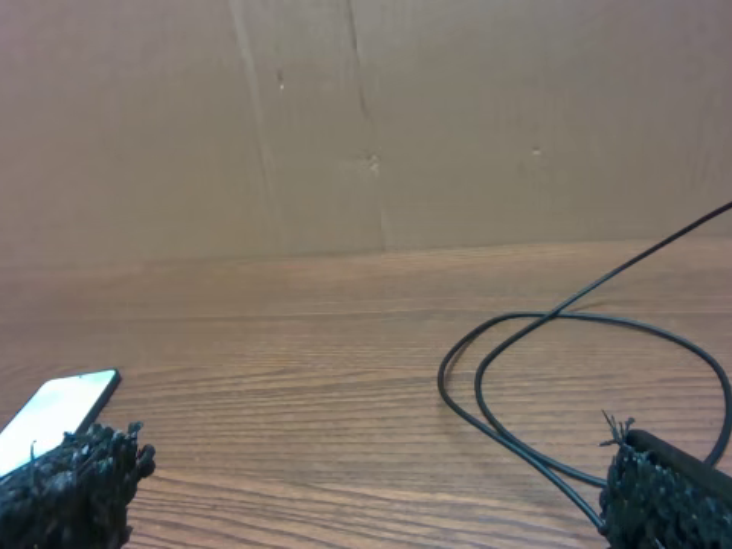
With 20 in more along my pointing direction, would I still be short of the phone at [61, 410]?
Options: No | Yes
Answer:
No
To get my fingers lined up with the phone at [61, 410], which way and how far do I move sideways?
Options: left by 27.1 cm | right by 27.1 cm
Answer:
left by 27.1 cm
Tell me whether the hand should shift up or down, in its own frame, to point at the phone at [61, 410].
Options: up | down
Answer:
down
